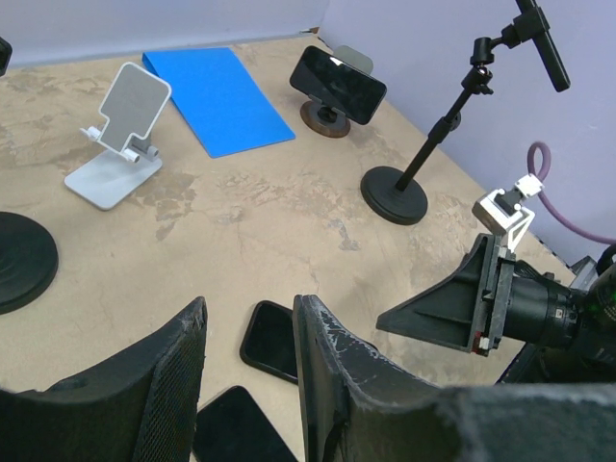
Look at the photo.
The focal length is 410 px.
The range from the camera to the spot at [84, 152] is 19.6 inches.
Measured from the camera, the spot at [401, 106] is 35.5 inches away.
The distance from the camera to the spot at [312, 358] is 4.2 inches.
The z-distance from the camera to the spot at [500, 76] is 29.4 inches.
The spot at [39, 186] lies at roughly 17.5 inches from the camera.
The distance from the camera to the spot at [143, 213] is 18.8 inches.
